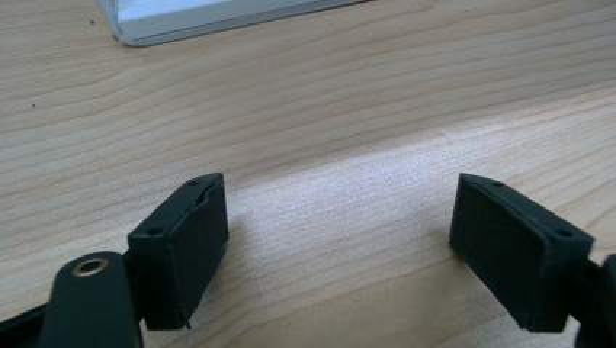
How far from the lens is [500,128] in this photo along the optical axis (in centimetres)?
12.6

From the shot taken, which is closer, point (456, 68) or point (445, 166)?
point (445, 166)

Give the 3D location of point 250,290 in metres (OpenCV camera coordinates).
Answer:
(-0.018, 0.036, 0.097)

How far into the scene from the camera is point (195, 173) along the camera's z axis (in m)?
0.12

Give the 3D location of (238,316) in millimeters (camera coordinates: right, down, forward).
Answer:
(-20, 42, 93)

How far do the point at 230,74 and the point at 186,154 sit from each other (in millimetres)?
44

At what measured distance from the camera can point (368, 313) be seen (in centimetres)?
9.3

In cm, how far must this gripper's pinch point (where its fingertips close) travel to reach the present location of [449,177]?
4.3

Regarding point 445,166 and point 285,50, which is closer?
point 445,166

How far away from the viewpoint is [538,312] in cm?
6.3

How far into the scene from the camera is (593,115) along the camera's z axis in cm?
12.9

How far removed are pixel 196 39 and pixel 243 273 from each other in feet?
0.38

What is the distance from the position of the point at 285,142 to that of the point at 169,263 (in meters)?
0.07

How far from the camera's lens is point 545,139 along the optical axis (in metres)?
0.12

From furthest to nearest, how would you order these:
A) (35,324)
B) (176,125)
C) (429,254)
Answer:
(176,125) > (429,254) > (35,324)

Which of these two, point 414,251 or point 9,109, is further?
point 9,109

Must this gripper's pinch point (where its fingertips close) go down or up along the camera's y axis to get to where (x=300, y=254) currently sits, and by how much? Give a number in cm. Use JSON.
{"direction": "down", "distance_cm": 1.9}

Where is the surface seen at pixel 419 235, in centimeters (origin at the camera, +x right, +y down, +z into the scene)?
(3.7, 2.0, 10.5)

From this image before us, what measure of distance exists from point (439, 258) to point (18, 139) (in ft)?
0.54

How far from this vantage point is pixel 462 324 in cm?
9.2

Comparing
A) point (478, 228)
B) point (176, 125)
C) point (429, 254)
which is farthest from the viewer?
point (176, 125)

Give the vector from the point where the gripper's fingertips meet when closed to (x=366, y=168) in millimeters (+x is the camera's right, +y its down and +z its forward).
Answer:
(12, -9, 4)

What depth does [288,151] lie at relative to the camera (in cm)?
12.1

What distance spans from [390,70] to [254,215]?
0.09 meters

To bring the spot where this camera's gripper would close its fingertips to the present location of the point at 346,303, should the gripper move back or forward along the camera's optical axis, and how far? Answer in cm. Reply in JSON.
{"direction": "back", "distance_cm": 1.9}

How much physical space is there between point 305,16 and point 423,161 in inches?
3.84

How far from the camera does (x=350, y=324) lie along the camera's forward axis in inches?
3.62
